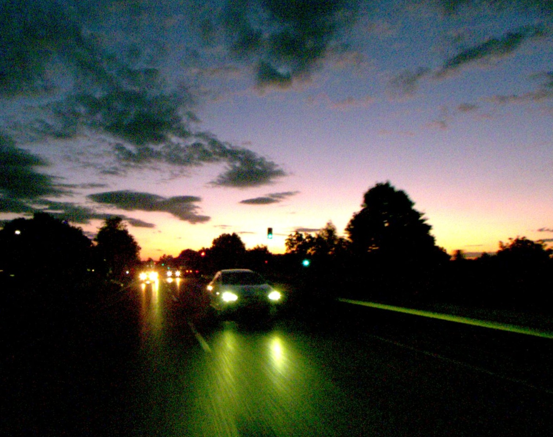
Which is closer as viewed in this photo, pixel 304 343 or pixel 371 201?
pixel 304 343

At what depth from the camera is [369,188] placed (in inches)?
2111

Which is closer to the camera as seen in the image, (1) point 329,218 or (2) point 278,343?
(2) point 278,343

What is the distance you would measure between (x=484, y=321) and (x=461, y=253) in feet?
75.5

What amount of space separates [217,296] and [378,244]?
3912 cm

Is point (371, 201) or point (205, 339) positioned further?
point (371, 201)

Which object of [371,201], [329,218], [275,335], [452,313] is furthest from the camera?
[329,218]

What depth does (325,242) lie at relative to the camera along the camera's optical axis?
184 ft

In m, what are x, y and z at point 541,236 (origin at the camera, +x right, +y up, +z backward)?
(48.93, -4.47, -95.56)

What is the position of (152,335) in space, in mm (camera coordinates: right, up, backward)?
(-3016, -2844, -9472)

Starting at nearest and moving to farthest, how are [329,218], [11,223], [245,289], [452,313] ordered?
1. [452,313]
2. [245,289]
3. [329,218]
4. [11,223]

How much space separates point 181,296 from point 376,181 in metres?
37.0

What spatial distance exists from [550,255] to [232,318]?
9628cm

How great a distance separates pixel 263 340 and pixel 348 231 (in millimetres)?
43944

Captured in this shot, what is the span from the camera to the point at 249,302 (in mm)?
13568

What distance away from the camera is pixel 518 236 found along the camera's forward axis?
3716 inches

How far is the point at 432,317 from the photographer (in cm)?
847

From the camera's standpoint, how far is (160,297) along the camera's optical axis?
21777 mm

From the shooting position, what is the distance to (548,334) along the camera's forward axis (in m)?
6.19

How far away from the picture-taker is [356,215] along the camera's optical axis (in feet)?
171

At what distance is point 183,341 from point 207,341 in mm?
554

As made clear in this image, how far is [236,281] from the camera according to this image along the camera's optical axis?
15811 millimetres

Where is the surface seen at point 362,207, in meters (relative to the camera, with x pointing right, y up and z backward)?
(9.77, 1.07, -54.74)
